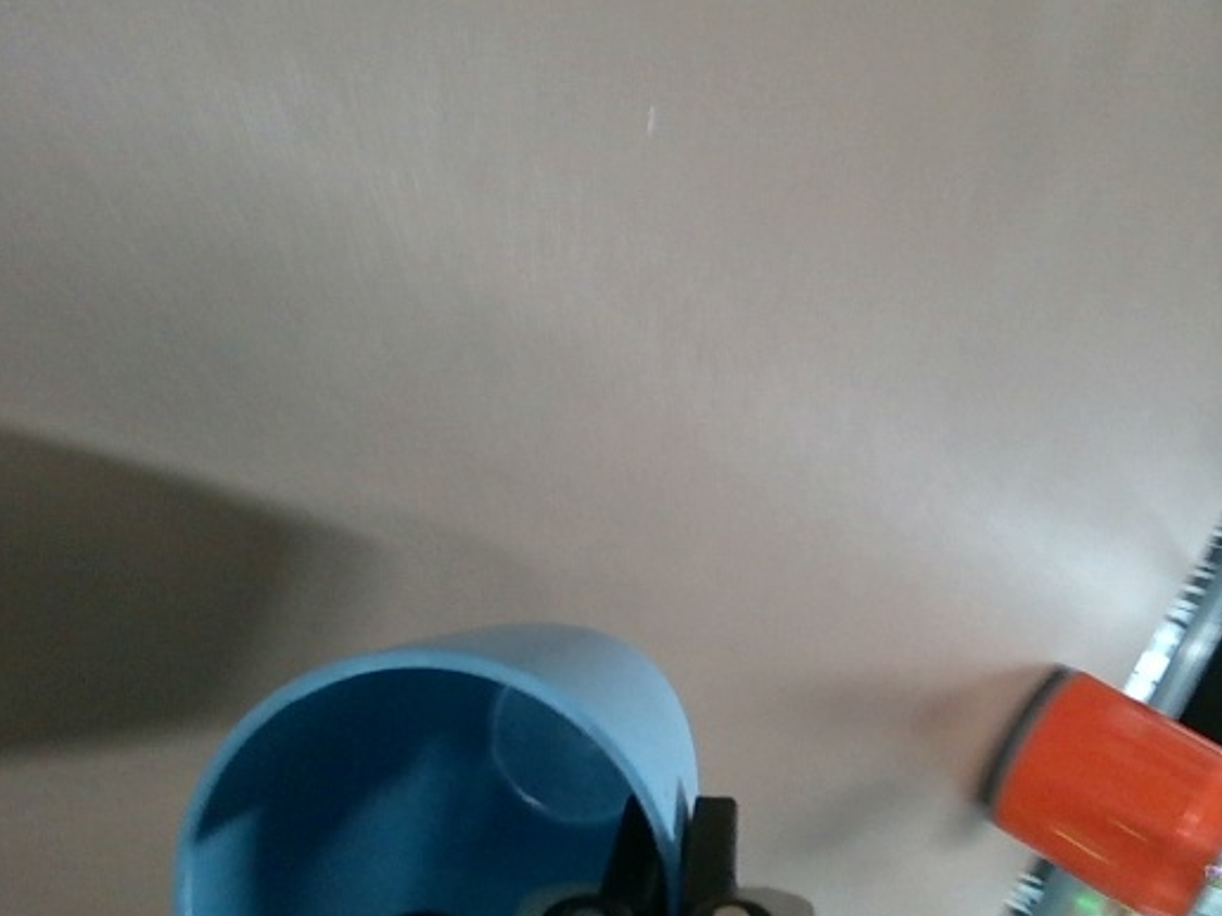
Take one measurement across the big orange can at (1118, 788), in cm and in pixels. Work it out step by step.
True size ≈ 17.3 cm
Endpoints: (1071, 872), (1160, 715)
Size in the image = √((1160 - 1071)² + (872 - 715)²) = 180 px
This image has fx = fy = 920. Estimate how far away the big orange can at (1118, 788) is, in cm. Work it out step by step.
Distance from the camera = focal length · true size / size in the image = 920 · 17.3 / 180 = 88.4 cm
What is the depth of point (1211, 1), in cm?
52.1
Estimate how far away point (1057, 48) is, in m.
0.42
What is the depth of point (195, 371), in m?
0.20
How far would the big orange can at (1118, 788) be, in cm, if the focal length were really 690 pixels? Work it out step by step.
Distance from the camera = focal length · true size / size in the image = 690 · 17.3 / 180 = 66.3 cm
